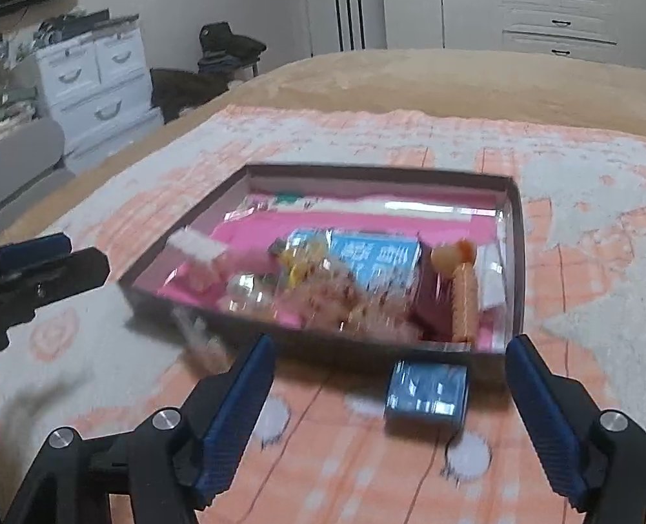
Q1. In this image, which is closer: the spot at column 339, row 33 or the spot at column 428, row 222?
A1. The spot at column 428, row 222, I think.

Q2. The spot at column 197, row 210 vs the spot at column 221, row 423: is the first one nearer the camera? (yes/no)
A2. No.

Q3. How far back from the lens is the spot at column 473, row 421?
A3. It's about 20.0 centimeters away.

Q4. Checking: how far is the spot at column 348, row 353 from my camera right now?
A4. It's 23.0 centimeters away.

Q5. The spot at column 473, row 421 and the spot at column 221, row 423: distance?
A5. Looks like 16.7 centimeters.

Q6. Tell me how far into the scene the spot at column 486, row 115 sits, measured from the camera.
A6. It's about 62.7 centimeters away.

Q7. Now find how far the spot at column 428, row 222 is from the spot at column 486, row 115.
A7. That's roughly 39.1 centimeters.

